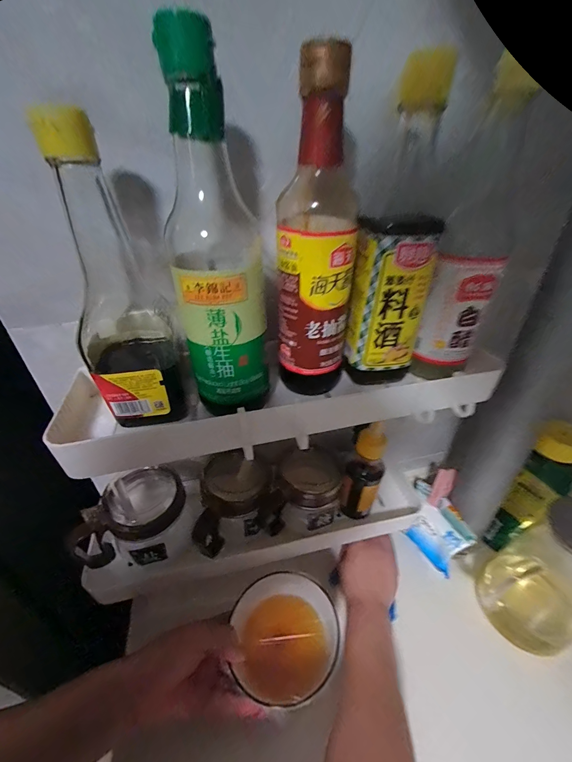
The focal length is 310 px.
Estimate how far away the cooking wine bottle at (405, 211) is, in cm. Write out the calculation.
Edges: (422, 47), (381, 384)
Physical span ≈ 28.3 cm
Span in the image = sqrt((422 - 381)^2 + (384 - 47)^2) = 339 px
Distance = focal length * physical span / span in the image = 310 * 28.3 / 339 = 25.9 cm
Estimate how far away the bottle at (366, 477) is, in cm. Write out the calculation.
Edges: (380, 423), (349, 518)
Physical span ≈ 11.9 cm
Span in the image = sqrt((380 - 349)^2 + (518 - 423)^2) = 100 px
Distance = focal length * physical span / span in the image = 310 * 11.9 / 100 = 36.9 cm
